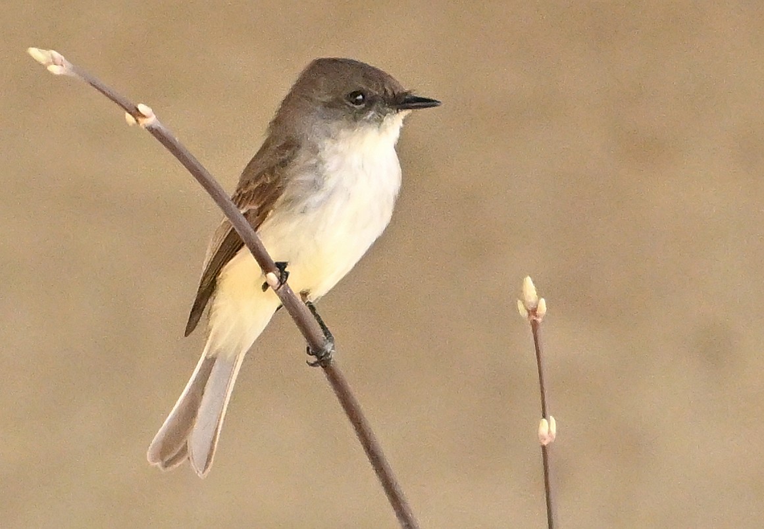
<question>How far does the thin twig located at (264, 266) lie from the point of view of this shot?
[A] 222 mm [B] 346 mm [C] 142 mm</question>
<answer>B</answer>
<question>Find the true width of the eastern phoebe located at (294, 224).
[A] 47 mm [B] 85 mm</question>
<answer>A</answer>
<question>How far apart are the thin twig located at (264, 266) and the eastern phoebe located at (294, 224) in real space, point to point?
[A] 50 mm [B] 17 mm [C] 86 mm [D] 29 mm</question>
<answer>C</answer>
